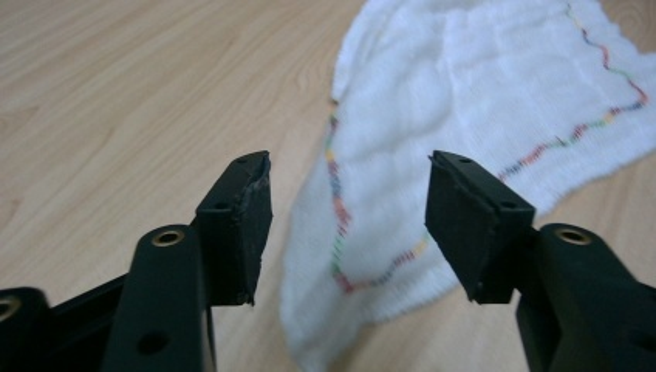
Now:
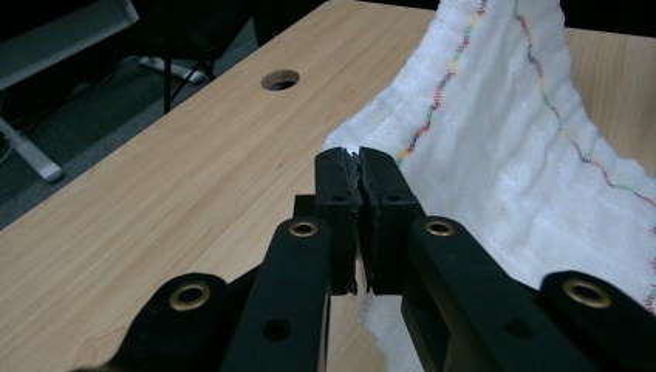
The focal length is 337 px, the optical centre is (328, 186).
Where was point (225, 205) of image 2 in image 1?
[157, 17]
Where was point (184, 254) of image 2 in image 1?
[108, 55]
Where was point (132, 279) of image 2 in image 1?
[51, 72]
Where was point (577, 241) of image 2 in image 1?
[499, 53]
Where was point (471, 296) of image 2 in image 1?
on the gripper
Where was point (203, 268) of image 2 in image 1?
[125, 66]
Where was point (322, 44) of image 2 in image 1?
out of view
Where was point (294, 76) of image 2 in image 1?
out of view
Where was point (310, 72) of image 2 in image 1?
out of view
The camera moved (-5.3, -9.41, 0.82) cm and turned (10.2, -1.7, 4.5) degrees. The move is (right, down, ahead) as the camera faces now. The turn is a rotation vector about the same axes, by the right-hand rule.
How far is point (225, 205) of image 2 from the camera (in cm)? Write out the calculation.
Same point in image 1: (157, 17)
Lens distortion: small
With the camera's turn undone = (157, 17) rotated by (-10.2, 1.7, -4.5) degrees = (170, 100)
Shift in y = 100 - 205 = -105 px
Pixels from centre = 100 - 186 = -86 px
Depth = (focal length · move down - pixels from centre · move ahead) / shift = (337 · (-9.41) - (-86) · 0.82) / (-105) = (-3171.17 - (-70.52)) / (-105) = -3100.65 / (-105) = 29.5 cm
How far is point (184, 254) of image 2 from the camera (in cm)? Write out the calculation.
Same point in image 1: (108, 55)
Lens distortion: small
With the camera's turn undone = (108, 55) rotated by (-10.2, 1.7, -4.5) degrees = (125, 138)
Shift in y = 138 - 254 = -116 px
Pixels from centre = 138 - 186 = -48 px
Depth = (focal length · move down - pixels from centre · move ahead) / shift = (337 · (-9.41) - (-48) · 0.82) / (-116) = (-3171.17 - (-39.36)) / (-116) = -3131.81 / (-116) = 27.0 cm
